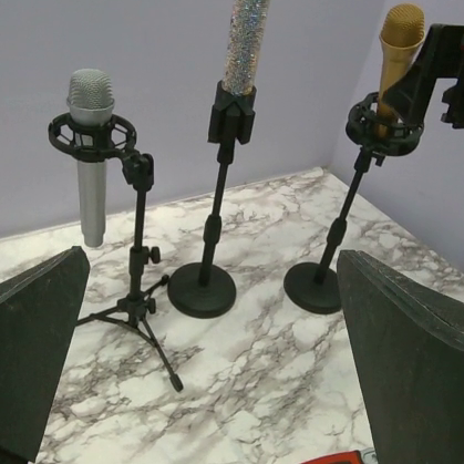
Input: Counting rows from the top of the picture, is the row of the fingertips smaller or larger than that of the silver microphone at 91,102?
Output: Larger
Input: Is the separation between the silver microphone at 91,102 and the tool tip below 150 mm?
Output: No
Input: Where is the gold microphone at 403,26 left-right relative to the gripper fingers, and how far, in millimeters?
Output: Right: 194 mm
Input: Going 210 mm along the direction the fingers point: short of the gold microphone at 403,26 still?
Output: Yes
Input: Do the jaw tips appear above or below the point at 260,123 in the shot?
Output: Below
